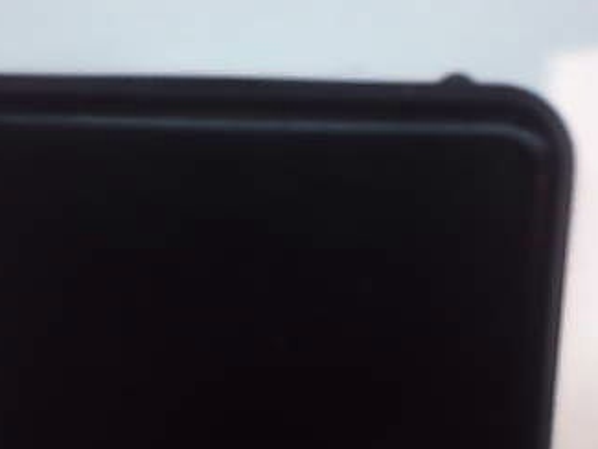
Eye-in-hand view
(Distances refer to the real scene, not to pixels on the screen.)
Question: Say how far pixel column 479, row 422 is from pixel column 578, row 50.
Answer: Roughly 4.2cm.

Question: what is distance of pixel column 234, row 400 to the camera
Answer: Roughly 7.8cm.

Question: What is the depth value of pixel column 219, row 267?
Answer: Roughly 7.7cm.

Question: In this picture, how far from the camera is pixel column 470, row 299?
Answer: Roughly 7.7cm.

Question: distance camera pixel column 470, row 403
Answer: Roughly 7.8cm.

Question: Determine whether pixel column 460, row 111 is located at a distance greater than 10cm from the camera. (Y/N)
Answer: N.

